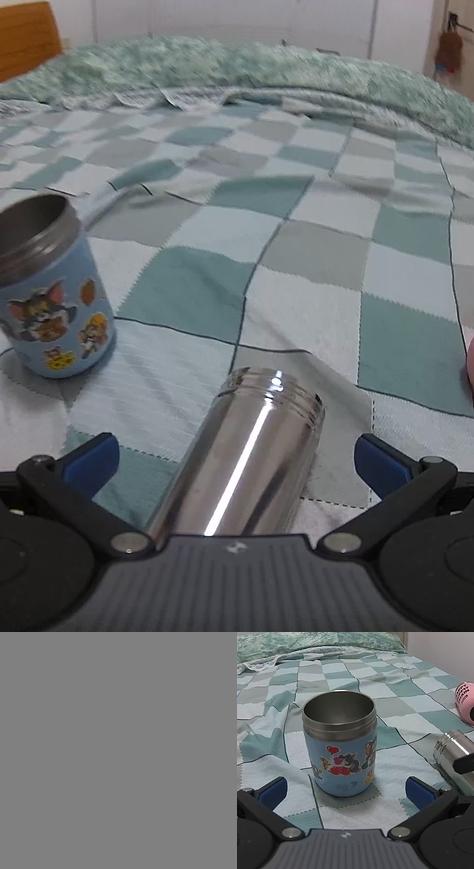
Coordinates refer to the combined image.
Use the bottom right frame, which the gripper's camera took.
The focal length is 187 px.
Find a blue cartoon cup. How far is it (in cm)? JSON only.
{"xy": [340, 744], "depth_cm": 17.2}
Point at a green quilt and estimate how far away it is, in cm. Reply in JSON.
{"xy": [285, 646], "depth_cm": 85.5}
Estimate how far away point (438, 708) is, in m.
0.433
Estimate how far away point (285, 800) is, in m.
0.212
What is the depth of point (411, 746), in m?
0.309
